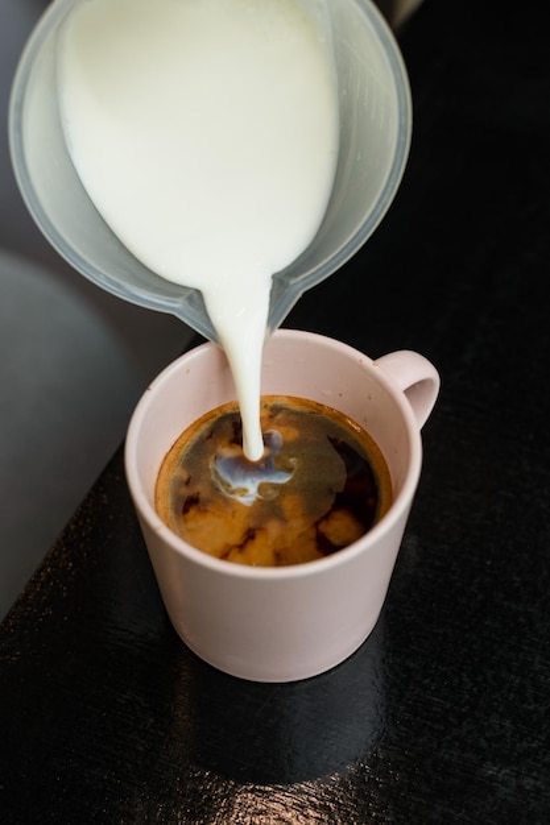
Q1. distance from the mug rim @ (293, 568) to the coffee in mug @ (277, 488)?
[A] 10.8 cm [B] 6.7 cm
A1. B

Q2. What's the camera depth reading for the mug rim @ (293, 568)?
[A] 63.5 cm [B] 37.9 cm
A2. B

Q3. depth of the coffee in mug @ (277, 488)
[A] 23.5 cm [B] 44.3 cm
A3. B

Q4. Estimate how far from the lens the ceramic cup @ (297, 593) is.
[A] 38.6 cm [B] 54.6 cm [C] 77.2 cm [D] 27.3 cm
A4. A

Q5. If I'm looking through this camera, how far away is the mug handle @ (413, 380)?
[A] 42.7 cm [B] 93.3 cm
A5. A

Q6. Estimate how far from the lens the point at (273, 207) is.
[A] 138.9 cm [B] 76.5 cm [C] 42.2 cm
A6. C

Q7. Compute the depth of the point at (108, 618) in camera coordinates.
[A] 44.9 cm [B] 94.6 cm
A7. A

